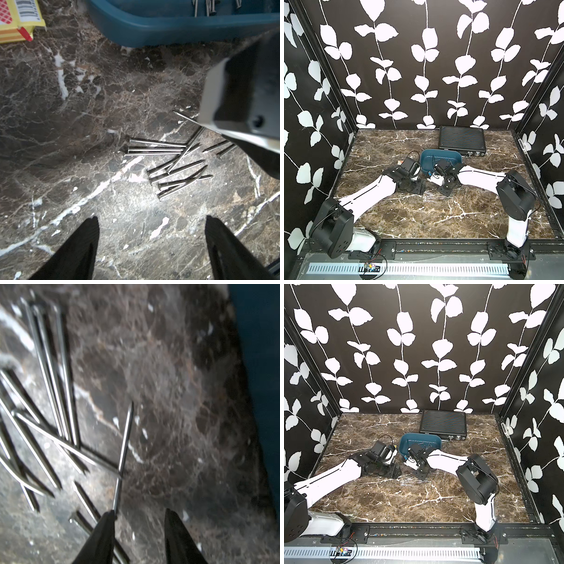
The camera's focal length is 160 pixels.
> How should I move — left/right, up/down — so the gripper aims at the box near column 174, row 27 (metres)?
Right: 0.015 meters, up: 0.102 meters
> Determine the axial distance between the fingertips and the box near column 174, row 27. Use metres.
0.064 meters
